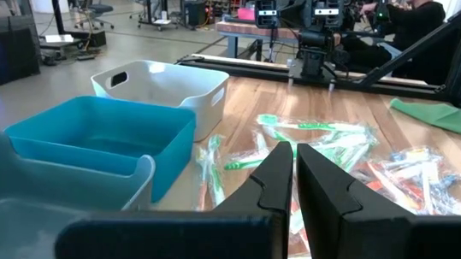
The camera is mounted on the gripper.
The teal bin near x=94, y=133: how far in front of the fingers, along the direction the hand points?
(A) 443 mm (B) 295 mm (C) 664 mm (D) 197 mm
(B)

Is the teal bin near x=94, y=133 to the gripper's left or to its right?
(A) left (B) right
(A)

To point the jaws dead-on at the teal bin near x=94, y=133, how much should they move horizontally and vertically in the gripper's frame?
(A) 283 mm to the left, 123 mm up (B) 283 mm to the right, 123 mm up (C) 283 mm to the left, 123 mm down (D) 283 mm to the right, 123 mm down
(C)

